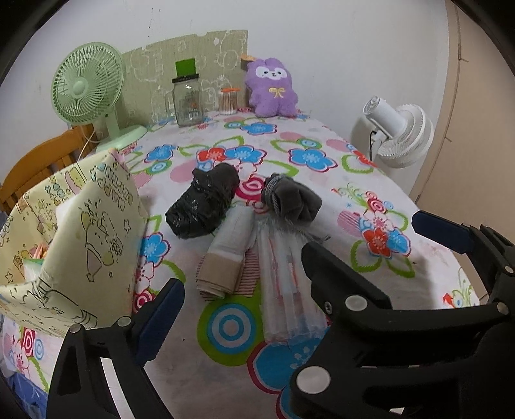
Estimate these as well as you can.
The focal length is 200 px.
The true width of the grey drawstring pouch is 3.9 centimetres.
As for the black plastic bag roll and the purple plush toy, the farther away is the purple plush toy.
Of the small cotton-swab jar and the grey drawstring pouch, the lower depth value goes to the grey drawstring pouch.
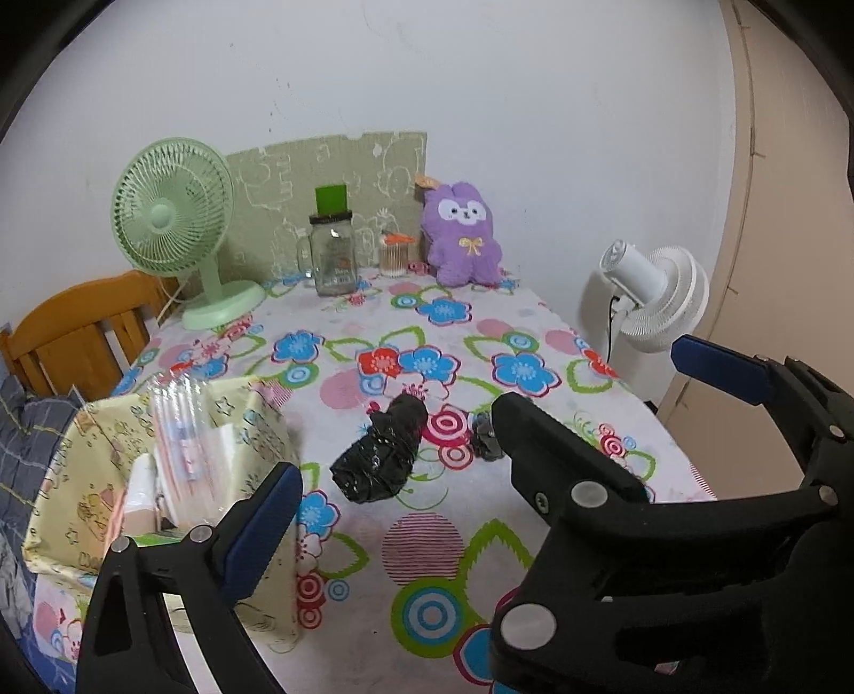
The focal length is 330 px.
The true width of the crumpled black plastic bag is 4.7 centimetres.
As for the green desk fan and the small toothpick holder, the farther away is the small toothpick holder.
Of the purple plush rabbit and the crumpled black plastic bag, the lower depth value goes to the crumpled black plastic bag.
